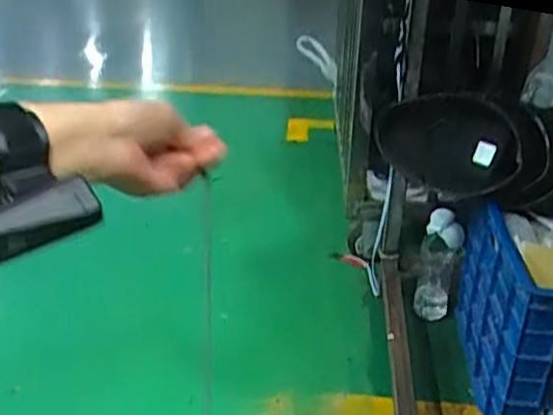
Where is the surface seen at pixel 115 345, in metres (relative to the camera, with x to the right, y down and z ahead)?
(-0.178, 0.152, 0.755)

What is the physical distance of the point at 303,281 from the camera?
4.895 feet

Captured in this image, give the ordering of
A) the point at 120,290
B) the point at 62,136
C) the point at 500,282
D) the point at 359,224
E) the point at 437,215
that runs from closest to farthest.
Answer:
the point at 62,136
the point at 120,290
the point at 500,282
the point at 437,215
the point at 359,224

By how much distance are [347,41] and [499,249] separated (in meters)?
0.82

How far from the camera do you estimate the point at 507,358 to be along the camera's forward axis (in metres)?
1.03

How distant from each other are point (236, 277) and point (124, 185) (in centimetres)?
95.5

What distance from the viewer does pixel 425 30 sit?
47.91 inches

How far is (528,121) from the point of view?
3.576 ft

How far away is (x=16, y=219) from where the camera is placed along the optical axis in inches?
16.07

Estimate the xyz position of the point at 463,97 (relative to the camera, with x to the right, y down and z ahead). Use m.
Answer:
(0.304, -0.178, 1.119)

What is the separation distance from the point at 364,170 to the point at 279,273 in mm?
292

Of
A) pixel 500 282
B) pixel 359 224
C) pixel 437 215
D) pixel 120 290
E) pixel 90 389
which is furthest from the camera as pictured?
pixel 359 224

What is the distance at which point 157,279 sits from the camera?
0.66m

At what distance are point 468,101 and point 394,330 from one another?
39.8 cm

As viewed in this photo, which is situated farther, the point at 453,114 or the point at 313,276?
the point at 313,276

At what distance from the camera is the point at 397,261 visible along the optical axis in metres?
1.43

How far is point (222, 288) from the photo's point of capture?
4.616 ft

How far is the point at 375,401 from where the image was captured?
3.719ft

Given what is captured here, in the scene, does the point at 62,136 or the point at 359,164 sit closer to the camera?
the point at 62,136

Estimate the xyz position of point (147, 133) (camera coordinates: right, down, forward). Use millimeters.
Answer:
(-95, -54, 503)

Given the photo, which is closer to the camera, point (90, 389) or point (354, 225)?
point (90, 389)

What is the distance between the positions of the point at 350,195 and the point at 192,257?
0.93m

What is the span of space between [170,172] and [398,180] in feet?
2.82
